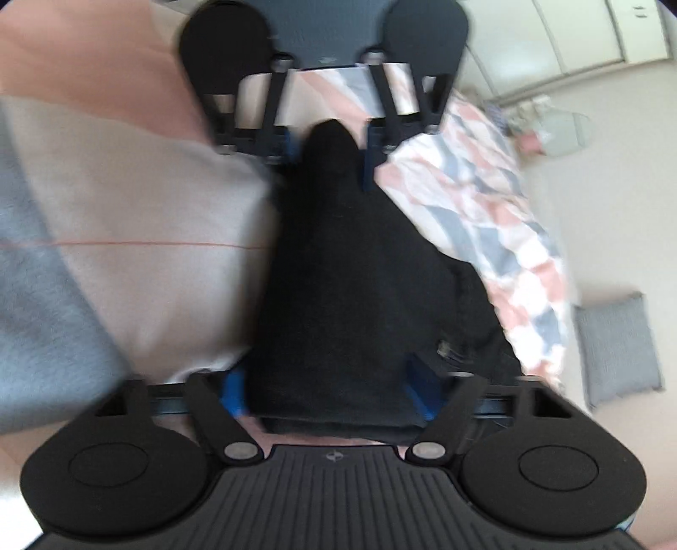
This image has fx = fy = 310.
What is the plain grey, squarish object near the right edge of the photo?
A cushion
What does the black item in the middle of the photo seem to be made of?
It seems to be made of soft fabric.
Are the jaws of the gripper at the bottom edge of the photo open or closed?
The jaws of that gripper are open.
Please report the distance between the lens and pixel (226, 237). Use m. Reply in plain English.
The camera is 0.16 metres from pixel (226, 237).
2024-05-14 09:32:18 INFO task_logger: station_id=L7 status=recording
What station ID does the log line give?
The log line gives the station ID as L7.
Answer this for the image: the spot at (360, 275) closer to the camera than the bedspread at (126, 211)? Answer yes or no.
No
